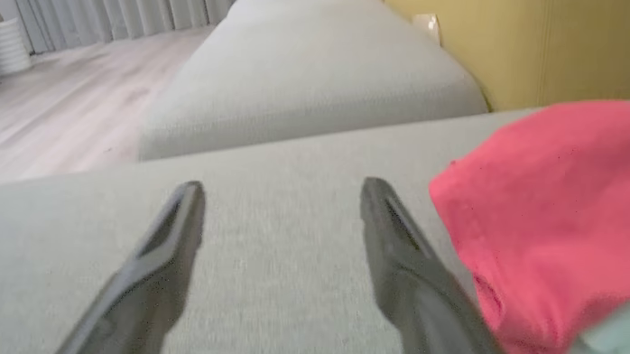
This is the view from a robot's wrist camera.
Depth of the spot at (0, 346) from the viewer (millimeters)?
243 mm.
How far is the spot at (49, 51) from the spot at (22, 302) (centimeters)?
425.8 cm.
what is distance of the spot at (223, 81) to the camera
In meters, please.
0.734 m.
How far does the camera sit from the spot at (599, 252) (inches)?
7.9 in.
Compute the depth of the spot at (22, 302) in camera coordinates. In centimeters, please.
27.3 cm.
